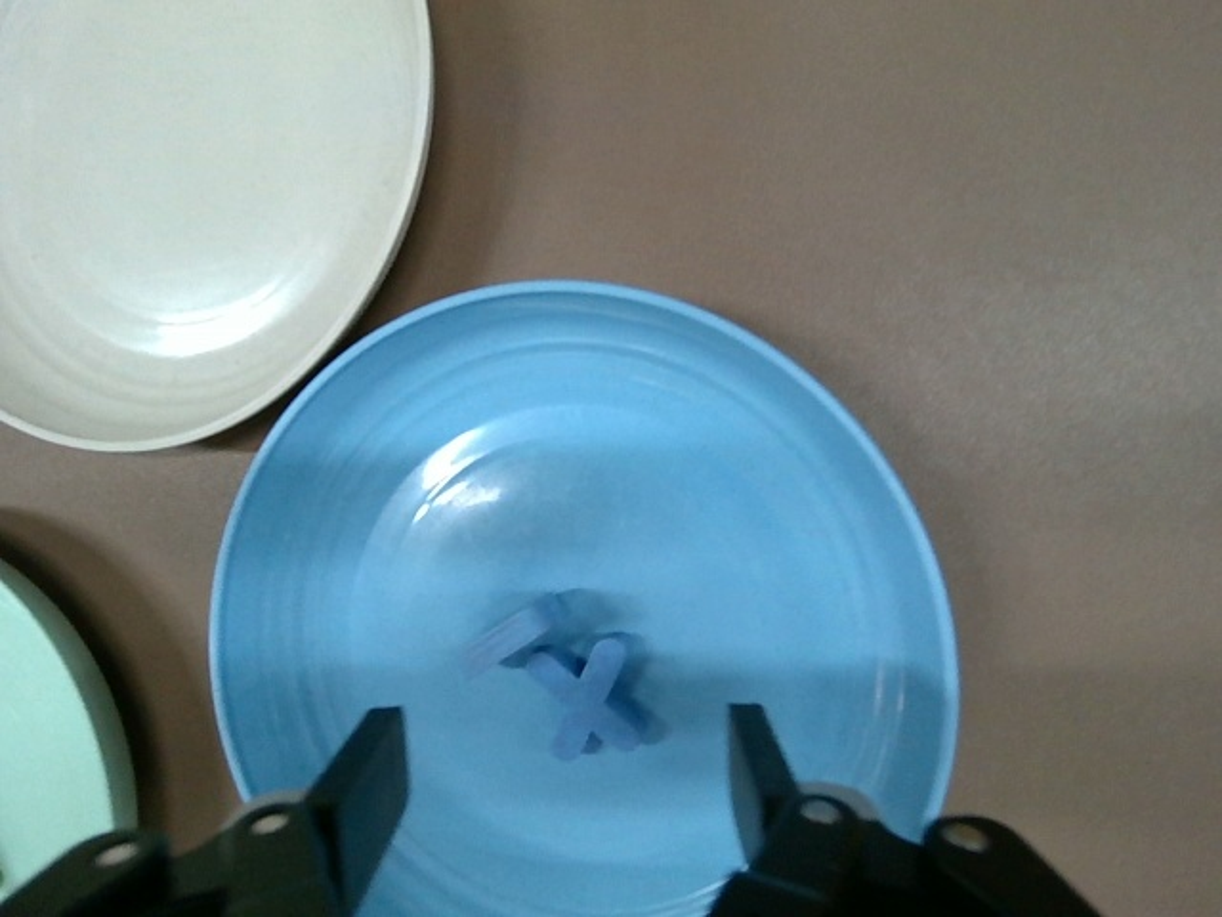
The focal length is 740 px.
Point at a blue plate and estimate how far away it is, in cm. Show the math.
Location: (596, 444)
Endpoints: (214, 598), (946, 598)
Span in pixels = 946 - 214 = 732 px
Physical span ≈ 19.4 cm
Distance from the camera = focal length × physical span / span in pixels = 740 × 19.4 / 732 = 19.6 cm
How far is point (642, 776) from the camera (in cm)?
20.7
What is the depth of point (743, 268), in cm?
20.1
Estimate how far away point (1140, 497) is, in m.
0.18
